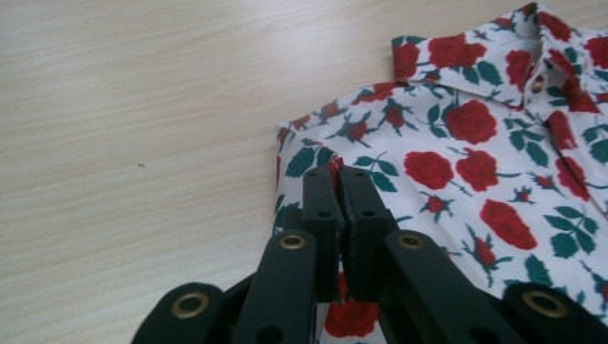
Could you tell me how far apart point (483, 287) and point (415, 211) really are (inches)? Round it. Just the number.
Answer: 2
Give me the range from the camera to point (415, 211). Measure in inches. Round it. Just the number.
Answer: 7
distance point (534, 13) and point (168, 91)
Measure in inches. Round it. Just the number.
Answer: 12
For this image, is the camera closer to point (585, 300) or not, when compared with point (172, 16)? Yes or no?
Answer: yes
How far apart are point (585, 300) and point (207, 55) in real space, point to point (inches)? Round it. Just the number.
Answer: 11
